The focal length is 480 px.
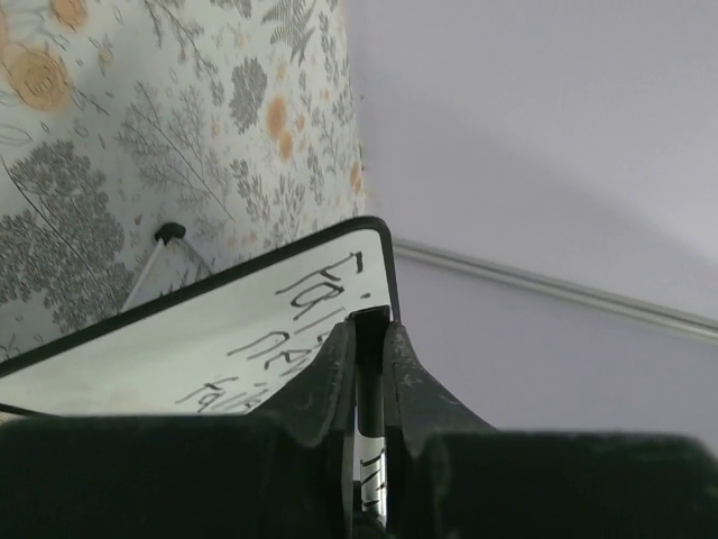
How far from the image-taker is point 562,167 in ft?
2.155

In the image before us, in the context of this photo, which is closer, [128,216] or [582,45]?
[128,216]

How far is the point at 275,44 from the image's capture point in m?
0.433

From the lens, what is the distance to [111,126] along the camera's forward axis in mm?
285

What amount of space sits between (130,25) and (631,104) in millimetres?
514

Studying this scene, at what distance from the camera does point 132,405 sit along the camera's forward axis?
0.300 meters

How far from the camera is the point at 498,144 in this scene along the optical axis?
663 mm

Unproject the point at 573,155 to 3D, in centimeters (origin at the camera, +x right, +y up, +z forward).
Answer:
(28.7, 15.2, 63.1)

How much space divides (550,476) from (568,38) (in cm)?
57.4

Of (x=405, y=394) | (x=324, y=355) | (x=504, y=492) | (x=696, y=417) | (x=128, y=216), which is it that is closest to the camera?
(x=504, y=492)

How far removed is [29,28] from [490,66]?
0.472 m

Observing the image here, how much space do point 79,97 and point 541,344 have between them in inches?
32.28

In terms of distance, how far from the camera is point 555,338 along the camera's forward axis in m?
0.880

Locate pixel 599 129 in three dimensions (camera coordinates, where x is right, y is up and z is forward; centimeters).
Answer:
(29.7, 17.2, 58.3)

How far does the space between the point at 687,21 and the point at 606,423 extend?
622 millimetres

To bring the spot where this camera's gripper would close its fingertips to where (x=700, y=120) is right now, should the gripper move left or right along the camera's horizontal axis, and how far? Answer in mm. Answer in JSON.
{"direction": "right", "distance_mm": 382}

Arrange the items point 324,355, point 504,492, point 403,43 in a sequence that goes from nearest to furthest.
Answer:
1. point 504,492
2. point 324,355
3. point 403,43

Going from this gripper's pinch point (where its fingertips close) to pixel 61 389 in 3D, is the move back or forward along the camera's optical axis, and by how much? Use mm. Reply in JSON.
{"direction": "forward", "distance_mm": 96}

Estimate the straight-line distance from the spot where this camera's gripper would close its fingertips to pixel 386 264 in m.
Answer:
0.126

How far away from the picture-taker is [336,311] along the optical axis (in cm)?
29.9

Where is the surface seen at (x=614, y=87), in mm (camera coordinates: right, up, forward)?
(286, 204, 527)

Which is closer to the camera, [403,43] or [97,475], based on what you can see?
[97,475]

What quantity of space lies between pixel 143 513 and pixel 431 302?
0.925m

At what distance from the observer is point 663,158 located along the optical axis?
588 millimetres

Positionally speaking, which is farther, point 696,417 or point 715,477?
point 696,417

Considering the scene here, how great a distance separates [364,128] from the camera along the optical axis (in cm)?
73.2

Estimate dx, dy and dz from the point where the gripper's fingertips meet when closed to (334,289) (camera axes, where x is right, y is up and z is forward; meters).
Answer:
(-0.016, 0.009, 0.124)
